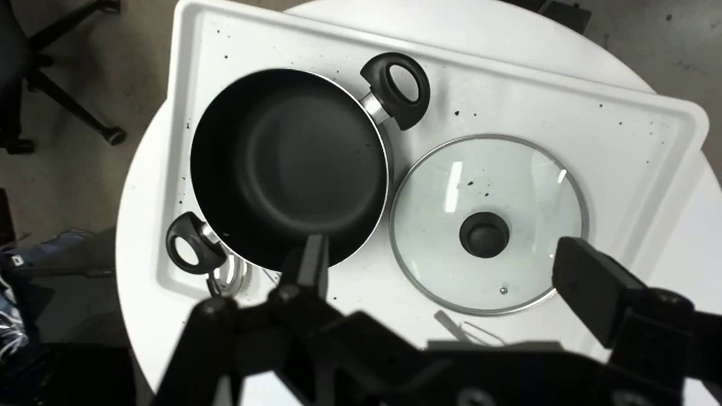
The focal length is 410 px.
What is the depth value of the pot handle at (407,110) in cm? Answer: 43.2
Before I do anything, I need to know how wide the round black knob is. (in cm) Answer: 6.0
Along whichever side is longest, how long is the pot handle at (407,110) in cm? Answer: 7.7
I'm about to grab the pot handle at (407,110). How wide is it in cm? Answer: 5.4
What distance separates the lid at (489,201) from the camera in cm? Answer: 54.3
